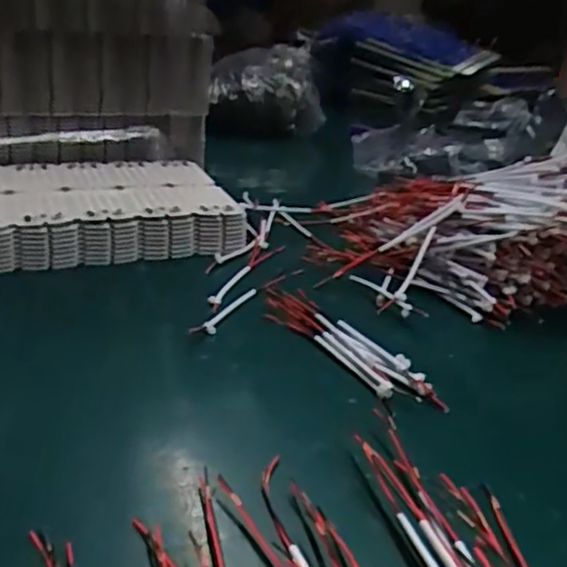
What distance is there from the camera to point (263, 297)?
50.0 centimetres

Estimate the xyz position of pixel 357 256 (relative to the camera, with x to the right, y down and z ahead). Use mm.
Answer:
(66, -24, 562)

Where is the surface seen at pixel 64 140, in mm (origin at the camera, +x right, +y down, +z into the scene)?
(-226, -147, 645)

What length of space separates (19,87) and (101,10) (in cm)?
11.3

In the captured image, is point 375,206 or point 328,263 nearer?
point 328,263

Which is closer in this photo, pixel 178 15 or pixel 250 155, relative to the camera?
pixel 178 15

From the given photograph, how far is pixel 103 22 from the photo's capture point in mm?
610

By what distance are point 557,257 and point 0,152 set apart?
532 mm

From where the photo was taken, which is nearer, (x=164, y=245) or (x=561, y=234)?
(x=561, y=234)

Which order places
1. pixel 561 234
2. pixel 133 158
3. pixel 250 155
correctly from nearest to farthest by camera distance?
pixel 561 234 < pixel 133 158 < pixel 250 155

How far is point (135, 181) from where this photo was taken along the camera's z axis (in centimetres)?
62.1

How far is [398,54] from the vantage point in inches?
43.24

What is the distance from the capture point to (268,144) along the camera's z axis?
0.928 metres

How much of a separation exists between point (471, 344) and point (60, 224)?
33.9 centimetres

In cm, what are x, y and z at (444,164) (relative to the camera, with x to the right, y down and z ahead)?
(19.6, -14.5, 77.1)

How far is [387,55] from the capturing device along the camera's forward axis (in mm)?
1100

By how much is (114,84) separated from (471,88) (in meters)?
0.689

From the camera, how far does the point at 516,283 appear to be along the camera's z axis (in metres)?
0.487

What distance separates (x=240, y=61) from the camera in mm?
1051

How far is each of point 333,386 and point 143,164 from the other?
0.371 m

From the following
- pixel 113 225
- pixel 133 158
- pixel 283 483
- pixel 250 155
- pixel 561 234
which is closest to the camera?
pixel 283 483

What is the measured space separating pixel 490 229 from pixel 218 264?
8.98 inches

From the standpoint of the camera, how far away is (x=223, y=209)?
22.45 inches
